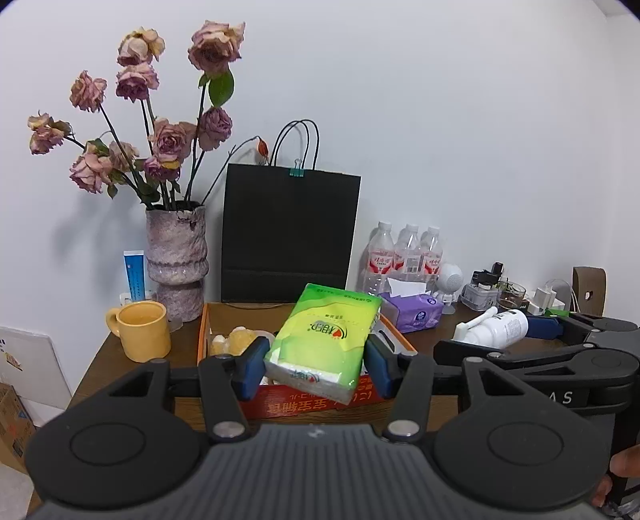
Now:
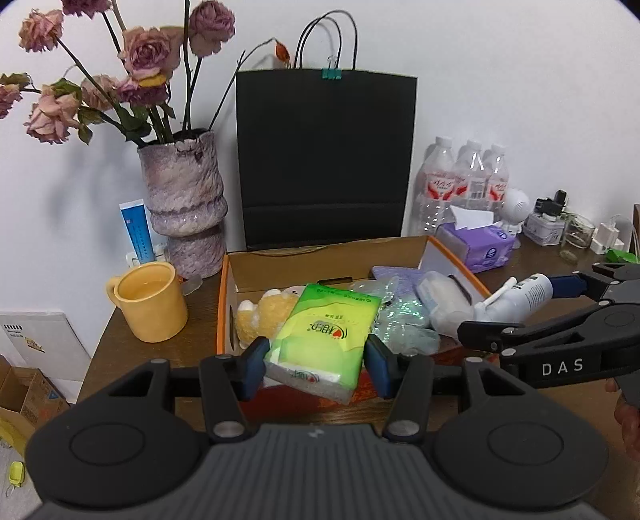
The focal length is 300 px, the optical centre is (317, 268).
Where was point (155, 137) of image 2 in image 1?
[161, 203]
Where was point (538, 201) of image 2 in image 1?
[475, 273]
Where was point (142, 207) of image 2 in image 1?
[142, 257]
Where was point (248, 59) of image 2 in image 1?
[237, 151]
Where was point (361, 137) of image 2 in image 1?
[314, 222]
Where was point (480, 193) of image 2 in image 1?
[415, 268]
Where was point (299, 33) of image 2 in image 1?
[278, 133]
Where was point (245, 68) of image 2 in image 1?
[234, 159]
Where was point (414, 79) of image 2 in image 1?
[358, 177]
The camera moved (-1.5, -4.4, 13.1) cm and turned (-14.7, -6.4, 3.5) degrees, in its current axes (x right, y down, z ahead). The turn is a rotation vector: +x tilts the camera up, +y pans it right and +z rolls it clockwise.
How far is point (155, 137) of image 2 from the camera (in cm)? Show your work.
Same point in image 1: (161, 203)
Lens distortion: too large to triangulate
Depth by eye ≈ 35.7 cm
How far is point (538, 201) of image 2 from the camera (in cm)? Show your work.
Same point in image 1: (475, 273)
Lens distortion: too large to triangulate
Depth by eye ≈ 62.5 cm
